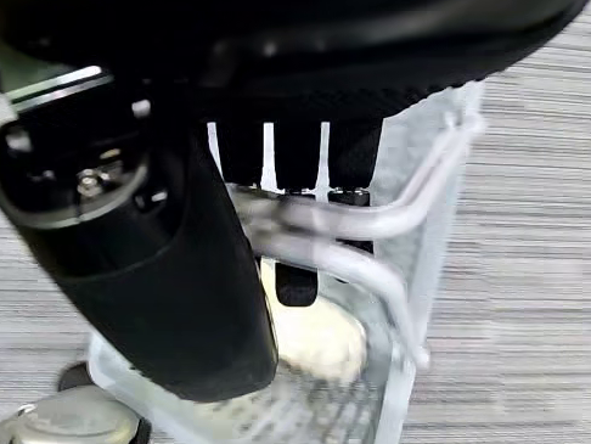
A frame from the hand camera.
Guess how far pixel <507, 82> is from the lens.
Maybe 80.5 centimeters.
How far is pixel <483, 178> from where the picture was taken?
Around 73.1 centimeters.
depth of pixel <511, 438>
I'd estimate 59.7 centimeters.
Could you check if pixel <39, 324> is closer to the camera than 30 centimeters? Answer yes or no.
No.
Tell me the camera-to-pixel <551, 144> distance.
77.3 centimeters.
